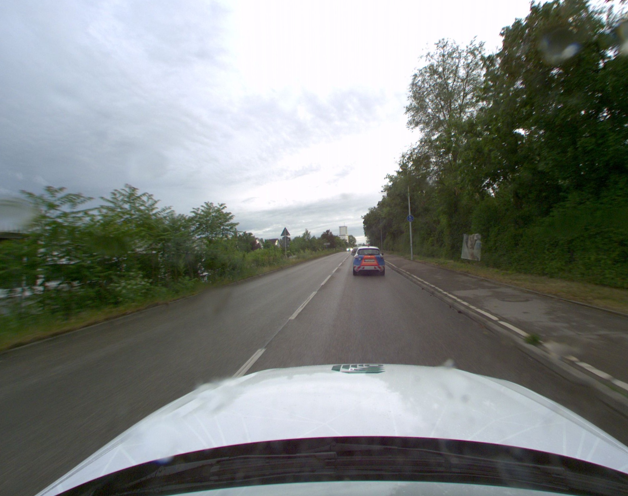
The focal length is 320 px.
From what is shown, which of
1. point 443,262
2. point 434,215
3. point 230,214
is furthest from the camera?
point 434,215

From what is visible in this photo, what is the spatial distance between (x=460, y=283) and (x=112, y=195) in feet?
38.2

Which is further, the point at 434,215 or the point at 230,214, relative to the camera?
the point at 434,215

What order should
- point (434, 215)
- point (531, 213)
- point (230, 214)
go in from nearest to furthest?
point (531, 213) → point (230, 214) → point (434, 215)

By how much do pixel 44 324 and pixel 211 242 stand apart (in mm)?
8207

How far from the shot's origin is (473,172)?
15455mm

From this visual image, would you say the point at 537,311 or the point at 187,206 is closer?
the point at 537,311

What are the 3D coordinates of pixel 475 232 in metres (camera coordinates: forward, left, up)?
(16.17, -8.82, 0.85)

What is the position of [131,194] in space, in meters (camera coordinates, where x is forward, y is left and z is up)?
(10.07, 5.29, 1.57)

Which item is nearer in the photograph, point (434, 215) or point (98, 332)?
point (98, 332)

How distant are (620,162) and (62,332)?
43.1 feet

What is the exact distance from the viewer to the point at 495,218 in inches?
588

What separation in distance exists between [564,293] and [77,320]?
1083 centimetres

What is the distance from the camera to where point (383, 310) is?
7.38 meters

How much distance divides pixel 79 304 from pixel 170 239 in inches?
189

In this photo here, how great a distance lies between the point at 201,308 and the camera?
8668 millimetres

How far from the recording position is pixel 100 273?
8263 millimetres

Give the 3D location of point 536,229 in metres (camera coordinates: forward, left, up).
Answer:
(10.68, -8.23, 0.66)

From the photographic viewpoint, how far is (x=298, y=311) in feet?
25.3

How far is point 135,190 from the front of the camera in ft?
32.5

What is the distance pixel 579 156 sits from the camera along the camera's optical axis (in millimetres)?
7929

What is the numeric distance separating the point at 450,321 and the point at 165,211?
984 cm

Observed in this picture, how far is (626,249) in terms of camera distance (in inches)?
267
